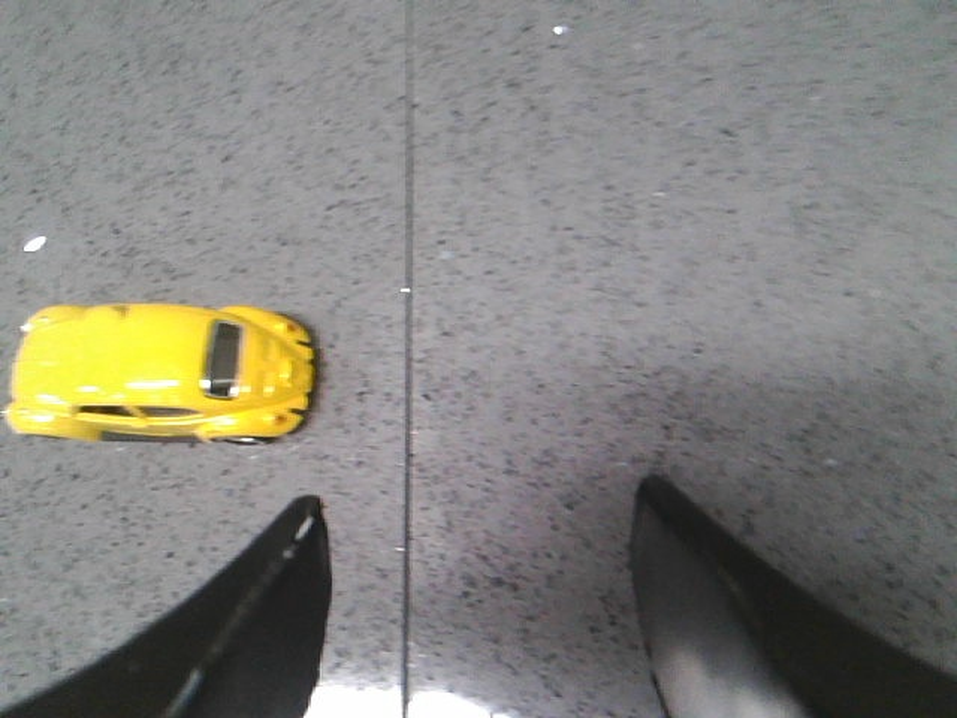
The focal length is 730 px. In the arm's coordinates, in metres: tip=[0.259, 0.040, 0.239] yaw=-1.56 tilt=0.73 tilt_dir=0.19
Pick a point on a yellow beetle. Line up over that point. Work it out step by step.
Yellow beetle: pixel (111, 370)
Where the gripper would land: (555, 582)
Gap right in the image ≈ -0.134 m
Gap up in the image ≈ 0.065 m
Image right, in the arm's axes = (cos(yaw), sin(yaw)) = (cos(-1.56), sin(-1.56)) = (0.011, -1.000)
Image up, in the arm's axes = (-sin(yaw), cos(yaw)) = (1.000, 0.011)
Move = gap right · image right + gap up · image up = -0.134 · (0.011, -1.000) + 0.065 · (1.000, 0.011) = (0.064, 0.135) m
New position = tip + move = (0.259, 0.040) + (0.064, 0.135) = (0.323, 0.175) m
Distance to move = √(0.064² + 0.135²) = 0.149 m
Already lined up (within 0.02 m)? 0.149 ≥ 0.02, so no
